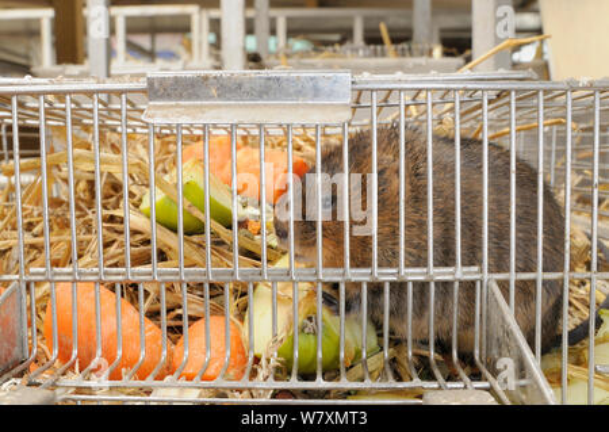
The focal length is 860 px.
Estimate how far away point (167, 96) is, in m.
0.379
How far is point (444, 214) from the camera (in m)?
0.468
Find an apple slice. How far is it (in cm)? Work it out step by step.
Location: (192, 198)
Edges: (140, 207), (230, 194)
Span in pixels = √((230 - 140)² + (207 - 194)²) = 91 px
Physical span ≈ 4.8 cm
Depth = focal length × physical span / span in pixels = 860 × 4.8 / 91 = 45.4 cm
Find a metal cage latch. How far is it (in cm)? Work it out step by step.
Location: (248, 98)
Edges: (148, 98), (348, 98)
Span in pixels = 348 - 148 = 200 px
Physical span ≈ 8.8 cm
Depth = focal length × physical span / span in pixels = 860 × 8.8 / 200 = 37.8 cm
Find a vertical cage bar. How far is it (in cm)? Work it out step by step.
Location: (593, 259)
Edges: (590, 402), (596, 91)
Span in pixels = √((596 - 590)² + (402 - 91)²) = 311 px
Physical span ≈ 14.3 cm
Depth = focal length × physical span / span in pixels = 860 × 14.3 / 311 = 39.5 cm
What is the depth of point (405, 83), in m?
0.382
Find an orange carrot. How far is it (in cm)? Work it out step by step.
Location: (106, 332)
Edges: (49, 304), (169, 364)
Span in pixels = √((169 - 49)² + (364 - 304)²) = 134 px
Physical span ≈ 6.6 cm
Depth = focal length × physical span / span in pixels = 860 × 6.6 / 134 = 42.4 cm
